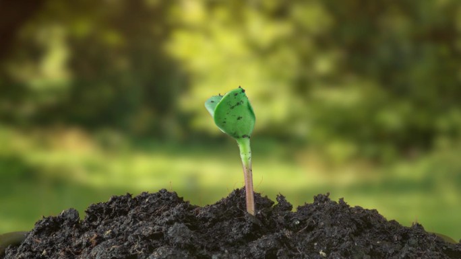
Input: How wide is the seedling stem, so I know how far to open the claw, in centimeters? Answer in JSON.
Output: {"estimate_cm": 0.4}
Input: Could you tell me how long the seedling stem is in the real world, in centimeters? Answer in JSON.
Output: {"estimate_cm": 3.3}
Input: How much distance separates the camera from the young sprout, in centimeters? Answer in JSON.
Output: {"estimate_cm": 35.4}
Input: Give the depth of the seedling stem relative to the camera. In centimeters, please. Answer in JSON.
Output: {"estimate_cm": 36.0}
